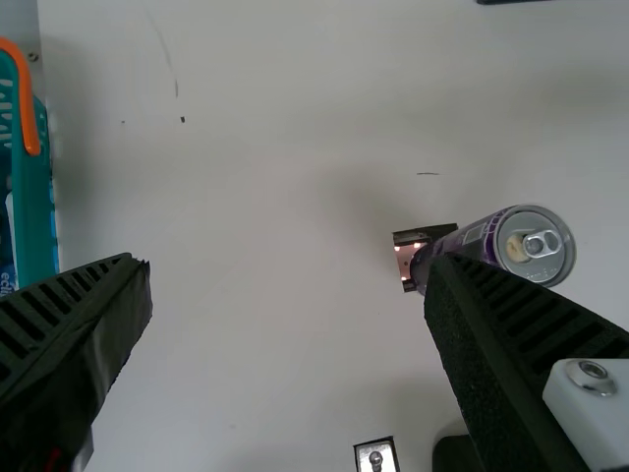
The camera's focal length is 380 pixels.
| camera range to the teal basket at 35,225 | 12.3 inches |
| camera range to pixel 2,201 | 14.3 inches |
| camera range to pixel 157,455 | 12.8 inches |
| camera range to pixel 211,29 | 16.1 inches |
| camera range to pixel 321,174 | 15.4 inches |
